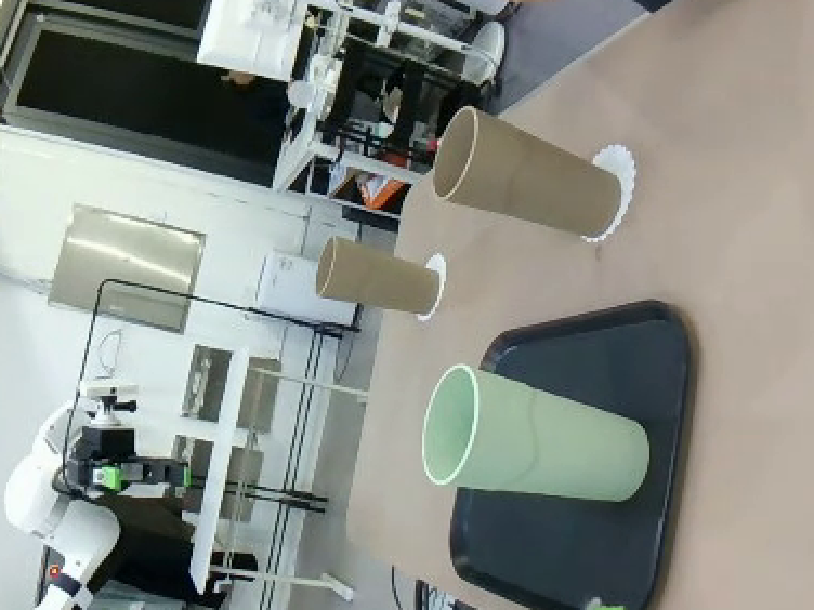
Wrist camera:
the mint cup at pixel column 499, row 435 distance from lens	51.0 centimeters
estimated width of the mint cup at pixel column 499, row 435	7.3 centimeters
